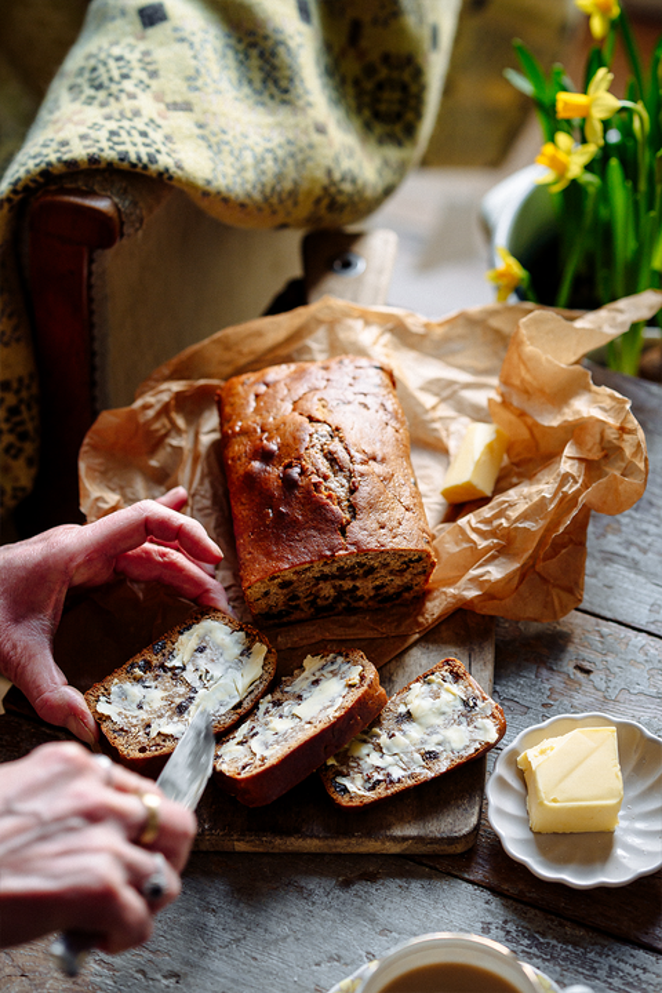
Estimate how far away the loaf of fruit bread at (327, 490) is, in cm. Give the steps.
Endpoints: (297, 362), (340, 613)
Real size ≈ 15.0 cm
Size in the image = √((340 − 297)² + (613 − 362)²) = 255 px
Focal length ≈ 1590 px
Depth = focal length × real size ÷ size in the image = 1590 × 15.0 ÷ 255 = 93.5 cm
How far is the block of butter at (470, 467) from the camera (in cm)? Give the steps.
Endpoints: (485, 423), (458, 503)
Real size ≈ 5.1 cm
Size in the image = √((485 − 458)² + (503 − 423)²) = 84 px
Depth = focal length × real size ÷ size in the image = 1590 × 5.1 ÷ 84 = 96.5 cm
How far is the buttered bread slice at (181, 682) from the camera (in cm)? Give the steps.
Endpoints: (109, 744), (261, 633)
Real size ≈ 10.3 cm
Size in the image = √((261 − 109)² + (744 − 633)²) = 188 px
Depth = focal length × real size ÷ size in the image = 1590 × 10.3 ÷ 188 = 87.1 cm
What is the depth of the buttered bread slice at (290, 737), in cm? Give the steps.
Endpoints: (227, 792), (369, 661)
Real size ≈ 10.1 cm
Size in the image = √((369 − 227)² + (792 − 661)²) = 193 px
Depth = focal length × real size ÷ size in the image = 1590 × 10.1 ÷ 193 = 83.2 cm
